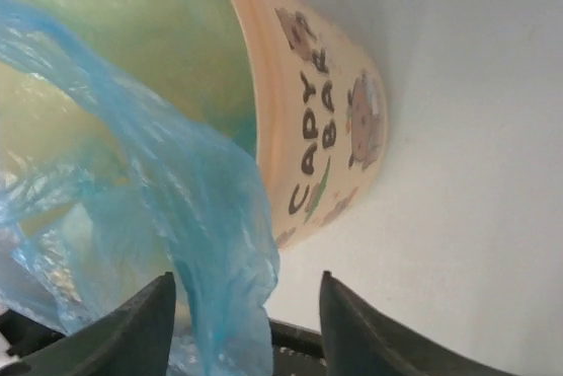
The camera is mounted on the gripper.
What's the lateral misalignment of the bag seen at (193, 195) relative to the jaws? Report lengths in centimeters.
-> left: 1.7 centimeters
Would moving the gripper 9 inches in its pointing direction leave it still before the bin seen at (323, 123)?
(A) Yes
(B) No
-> B
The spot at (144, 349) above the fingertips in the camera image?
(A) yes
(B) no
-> B
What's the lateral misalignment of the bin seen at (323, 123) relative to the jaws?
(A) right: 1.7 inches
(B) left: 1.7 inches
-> A
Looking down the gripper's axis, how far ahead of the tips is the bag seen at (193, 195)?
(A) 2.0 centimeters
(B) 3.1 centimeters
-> A
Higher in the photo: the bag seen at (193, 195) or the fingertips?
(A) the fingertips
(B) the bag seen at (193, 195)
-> B
